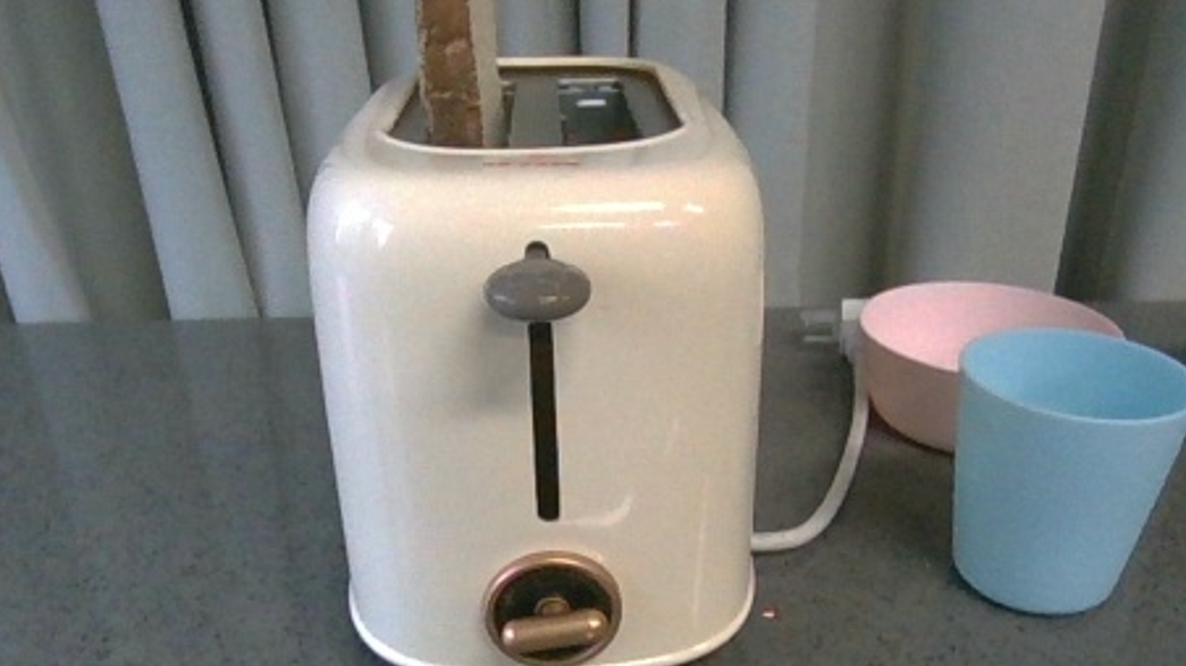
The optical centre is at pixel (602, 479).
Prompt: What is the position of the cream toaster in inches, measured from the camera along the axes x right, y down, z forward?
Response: (-0.6, -1.5, 9.0)

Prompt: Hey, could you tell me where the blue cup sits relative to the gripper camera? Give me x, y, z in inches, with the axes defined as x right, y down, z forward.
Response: (5.5, 0.5, 13.5)

